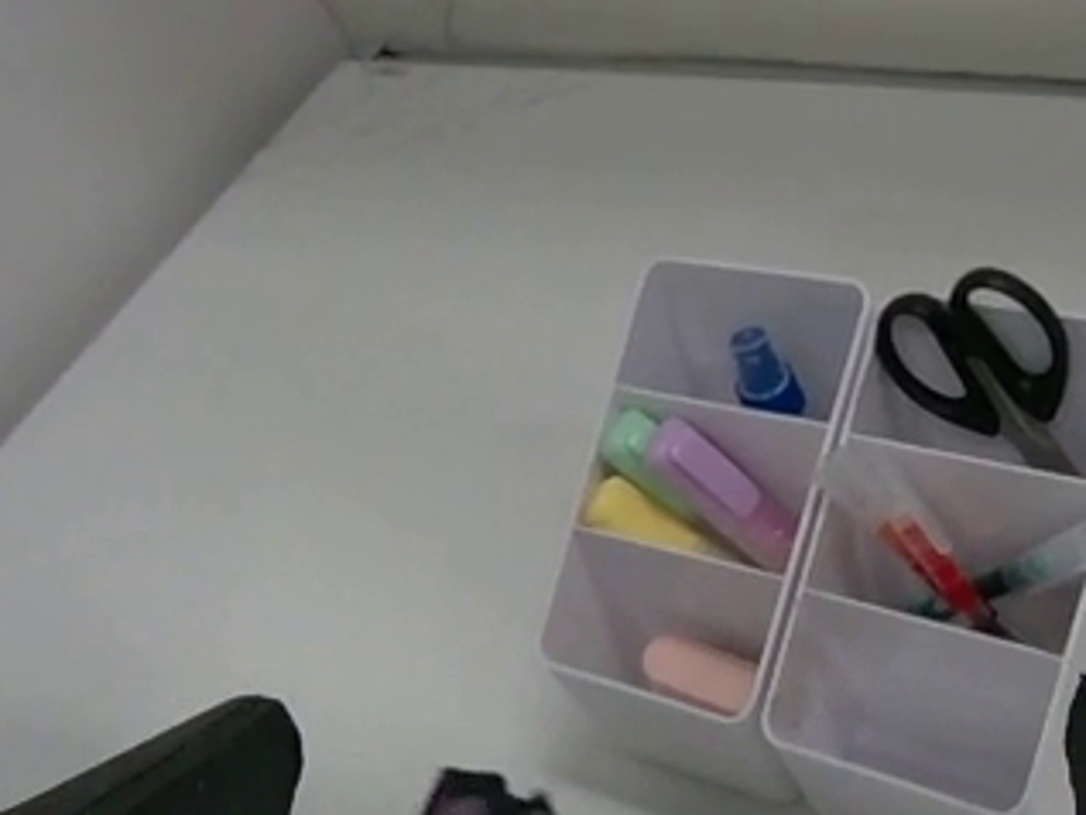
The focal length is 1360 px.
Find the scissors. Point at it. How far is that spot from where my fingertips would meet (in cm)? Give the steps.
Where the fingertips would meet: at (678, 719), depth ≈ 14.9 cm
Scissors: at (1005, 398), depth ≈ 45.5 cm
Forward = object depth - fingertip depth = 45.5 - 14.9 = 30.6 cm
Right of the fingertips ≈ 9.9 cm
Down from the fingertips ≈ -6.8 cm
Total distance = √(forward² + right² + down²) = √(30.6² + 9.9² + (-6.8)²) = 32.9 cm
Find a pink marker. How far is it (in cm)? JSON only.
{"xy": [686, 457], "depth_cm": 48.8}
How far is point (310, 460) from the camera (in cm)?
71.4
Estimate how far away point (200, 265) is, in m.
0.863
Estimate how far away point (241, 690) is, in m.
0.633
